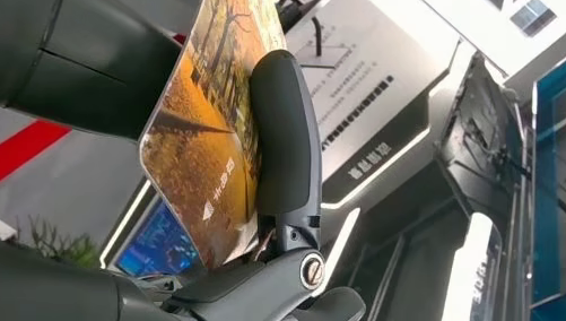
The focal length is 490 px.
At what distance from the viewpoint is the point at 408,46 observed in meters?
5.566

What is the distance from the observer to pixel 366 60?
5.711 meters

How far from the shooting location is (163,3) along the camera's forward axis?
1.103 meters

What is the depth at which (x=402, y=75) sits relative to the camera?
5.713 m

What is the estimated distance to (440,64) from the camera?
558.1 cm

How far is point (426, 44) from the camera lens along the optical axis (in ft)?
18.297

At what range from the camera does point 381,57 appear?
5665mm
